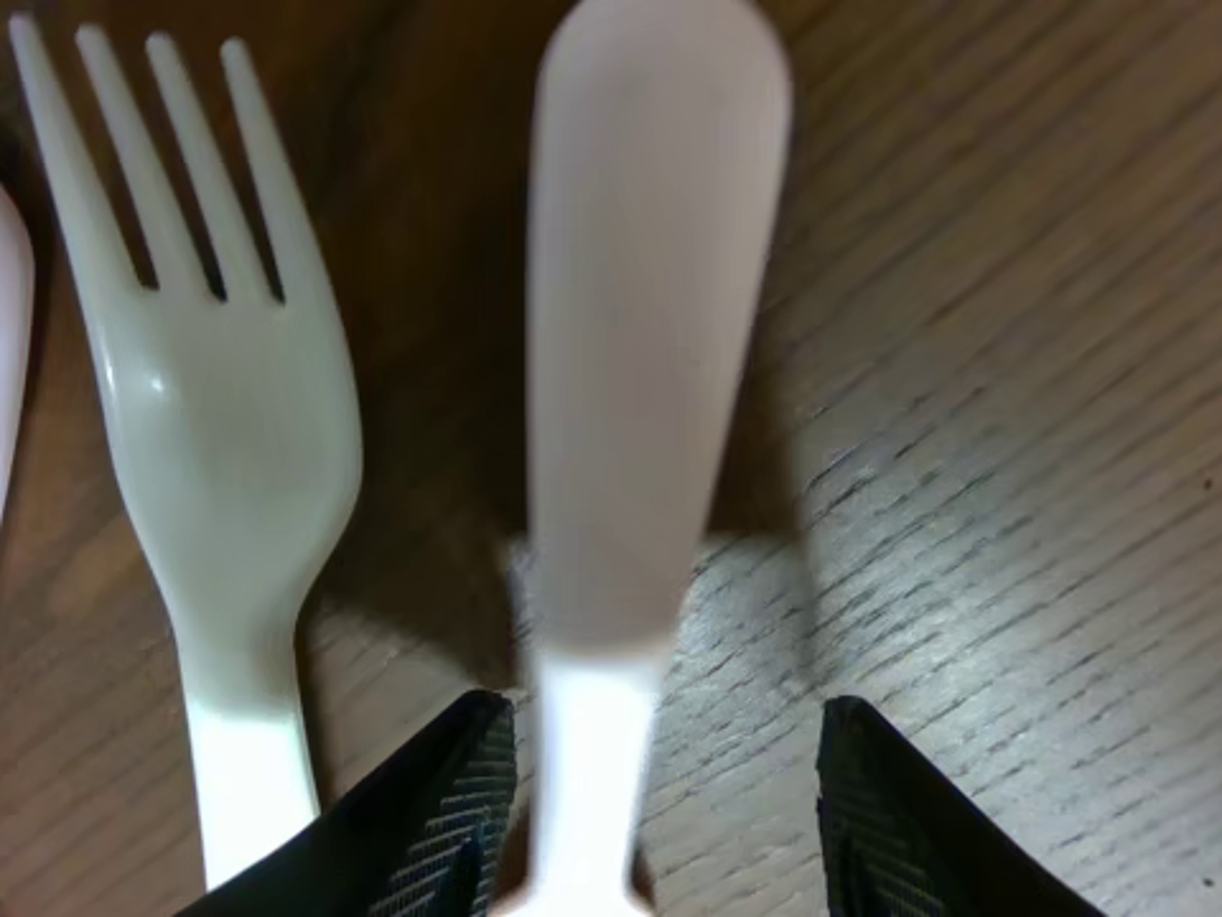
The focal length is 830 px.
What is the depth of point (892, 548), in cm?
9.5
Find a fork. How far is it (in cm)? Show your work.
Pixel: (225, 368)
Edge pixels: (109, 452), (355, 395)
Size in pixels = √((355 - 109)² + (452 - 395)²) = 253 px
Physical size ≈ 2.8 cm
Distance from the camera = focal length × physical size / size in pixels = 830 × 2.8 / 253 = 9.2 cm
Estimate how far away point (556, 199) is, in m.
0.079
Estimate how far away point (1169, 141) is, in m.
0.078
